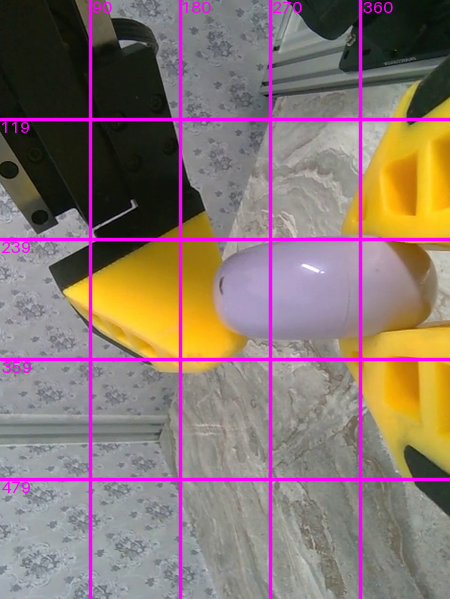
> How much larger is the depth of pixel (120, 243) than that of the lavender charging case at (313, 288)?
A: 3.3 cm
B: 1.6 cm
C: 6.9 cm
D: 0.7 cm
C: 6.9 cm
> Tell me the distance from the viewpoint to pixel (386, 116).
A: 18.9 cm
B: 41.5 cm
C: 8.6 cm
B: 41.5 cm
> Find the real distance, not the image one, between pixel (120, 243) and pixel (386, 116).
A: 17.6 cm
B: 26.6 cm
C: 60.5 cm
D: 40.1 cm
D: 40.1 cm
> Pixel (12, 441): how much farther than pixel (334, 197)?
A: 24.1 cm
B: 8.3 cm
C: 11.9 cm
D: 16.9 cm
A: 24.1 cm
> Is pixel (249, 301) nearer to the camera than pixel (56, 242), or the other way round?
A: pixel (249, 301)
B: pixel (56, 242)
A: pixel (249, 301)
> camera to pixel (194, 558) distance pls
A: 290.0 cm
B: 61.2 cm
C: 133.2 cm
B: 61.2 cm
